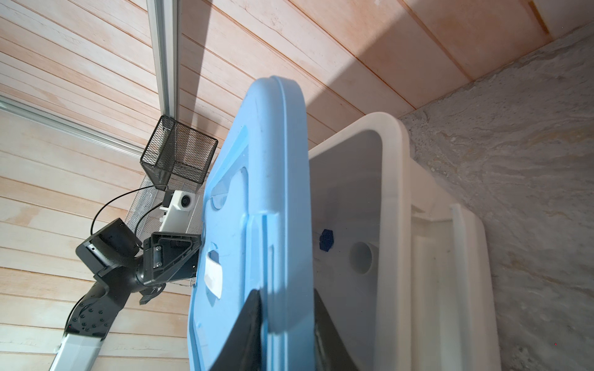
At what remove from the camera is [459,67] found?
10.13 inches

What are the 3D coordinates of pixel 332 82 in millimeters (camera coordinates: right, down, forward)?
(80, -149, 331)

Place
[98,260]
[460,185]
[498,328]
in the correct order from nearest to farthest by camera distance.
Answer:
[498,328] < [460,185] < [98,260]

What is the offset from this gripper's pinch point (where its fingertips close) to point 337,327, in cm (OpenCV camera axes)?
(8.9, 16.8, 23.5)

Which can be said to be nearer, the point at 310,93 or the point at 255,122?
the point at 255,122

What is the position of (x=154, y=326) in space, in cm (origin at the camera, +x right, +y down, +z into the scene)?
(-47.2, 50.2, 76.9)

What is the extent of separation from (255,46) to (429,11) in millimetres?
219

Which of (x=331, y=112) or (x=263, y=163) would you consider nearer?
(x=263, y=163)

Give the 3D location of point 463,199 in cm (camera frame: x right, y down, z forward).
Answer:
(20.6, 1.9, 23.5)

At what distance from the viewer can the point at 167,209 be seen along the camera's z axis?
0.362 metres

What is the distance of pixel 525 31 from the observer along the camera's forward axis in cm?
21.1

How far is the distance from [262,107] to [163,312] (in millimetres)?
963

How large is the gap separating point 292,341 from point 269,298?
14mm

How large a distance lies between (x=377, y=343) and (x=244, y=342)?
0.076 metres

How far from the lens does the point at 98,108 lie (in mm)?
616

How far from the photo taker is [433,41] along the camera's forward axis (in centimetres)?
24.1

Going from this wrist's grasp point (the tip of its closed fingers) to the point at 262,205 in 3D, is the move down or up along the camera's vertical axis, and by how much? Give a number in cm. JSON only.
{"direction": "up", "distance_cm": 4.2}

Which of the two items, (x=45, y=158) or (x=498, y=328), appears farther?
(x=45, y=158)

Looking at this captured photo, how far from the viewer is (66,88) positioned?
0.559 m

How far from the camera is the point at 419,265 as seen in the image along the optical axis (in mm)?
112

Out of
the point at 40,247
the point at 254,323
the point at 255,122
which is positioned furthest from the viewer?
the point at 40,247

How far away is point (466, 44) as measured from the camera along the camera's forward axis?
23.4 cm

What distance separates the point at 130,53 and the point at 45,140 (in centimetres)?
62.8

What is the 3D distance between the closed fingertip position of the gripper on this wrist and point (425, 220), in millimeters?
94

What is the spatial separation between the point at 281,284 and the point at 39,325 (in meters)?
1.030

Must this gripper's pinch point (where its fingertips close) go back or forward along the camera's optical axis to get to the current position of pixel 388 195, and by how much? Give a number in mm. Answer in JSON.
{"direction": "forward", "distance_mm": 25}

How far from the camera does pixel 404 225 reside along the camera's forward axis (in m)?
0.109
